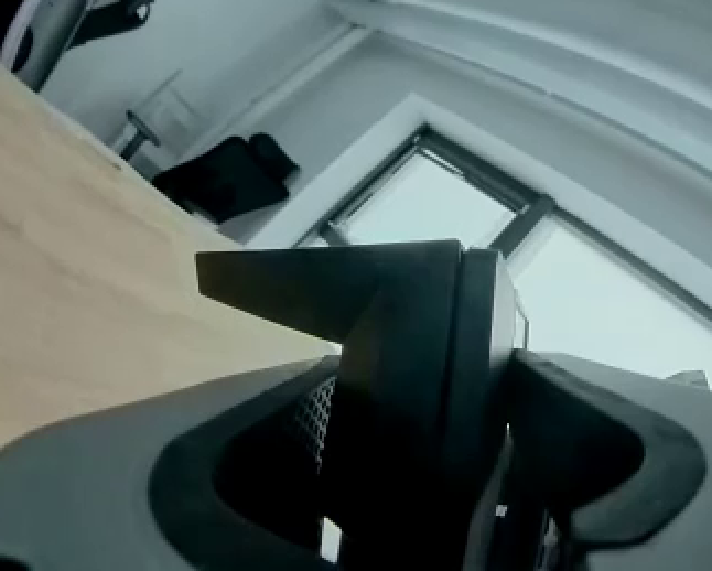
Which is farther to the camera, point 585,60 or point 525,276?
point 525,276

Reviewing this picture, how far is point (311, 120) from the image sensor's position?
1952 millimetres

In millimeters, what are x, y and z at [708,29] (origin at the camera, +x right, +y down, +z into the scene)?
(1779, -1188, 767)

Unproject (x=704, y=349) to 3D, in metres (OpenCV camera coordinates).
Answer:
(1.419, 0.384, 0.994)

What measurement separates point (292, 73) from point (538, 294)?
192.9 cm

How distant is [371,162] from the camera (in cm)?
187.5

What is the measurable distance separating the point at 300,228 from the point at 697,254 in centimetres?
191.2

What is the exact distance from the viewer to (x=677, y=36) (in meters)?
0.857

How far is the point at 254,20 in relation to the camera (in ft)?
5.897

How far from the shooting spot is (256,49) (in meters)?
1.957

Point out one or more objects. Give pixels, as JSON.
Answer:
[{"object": "telephone", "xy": [395, 367]}]

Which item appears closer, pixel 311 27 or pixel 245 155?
pixel 245 155

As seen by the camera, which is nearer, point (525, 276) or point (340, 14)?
point (525, 276)

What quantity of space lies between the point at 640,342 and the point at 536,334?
18.03 inches

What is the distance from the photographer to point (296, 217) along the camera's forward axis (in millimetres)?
1859

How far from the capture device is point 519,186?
4.921 ft

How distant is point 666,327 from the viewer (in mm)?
1096

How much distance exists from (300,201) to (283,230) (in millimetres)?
195
